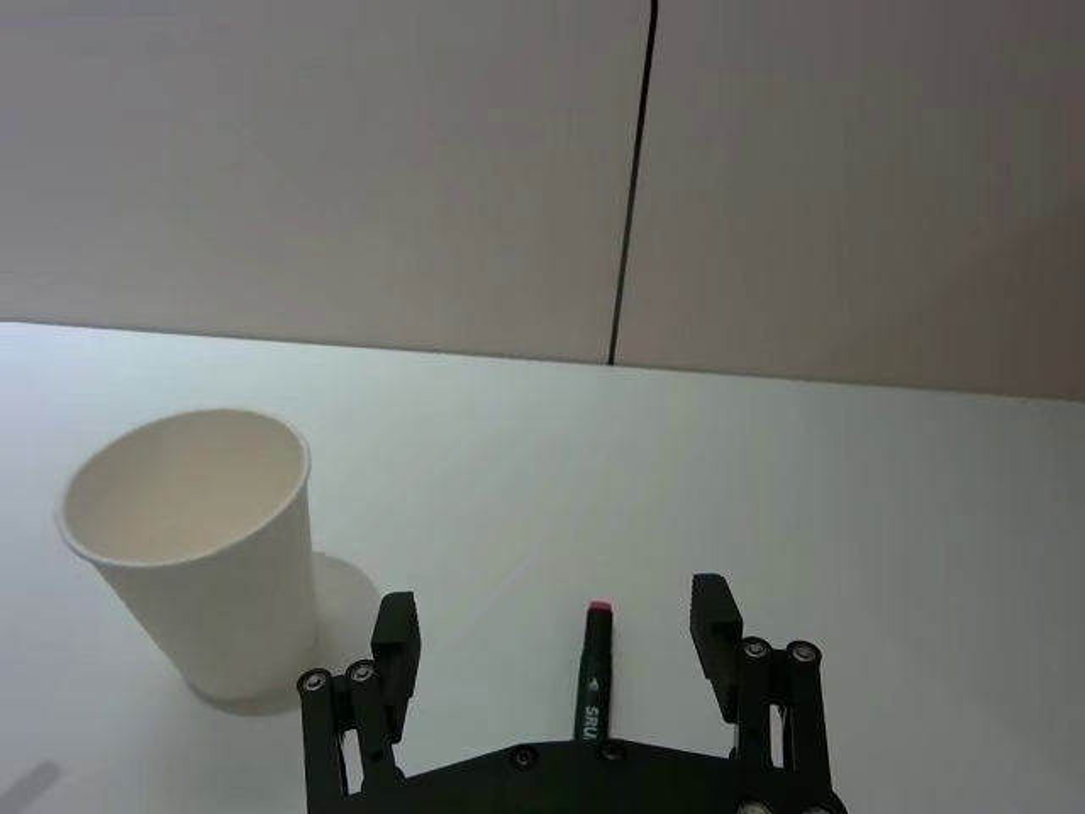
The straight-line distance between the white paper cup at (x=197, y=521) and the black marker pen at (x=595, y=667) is 20.1 cm.
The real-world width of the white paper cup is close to 8.1 cm.
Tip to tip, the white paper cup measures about 12.4 cm.
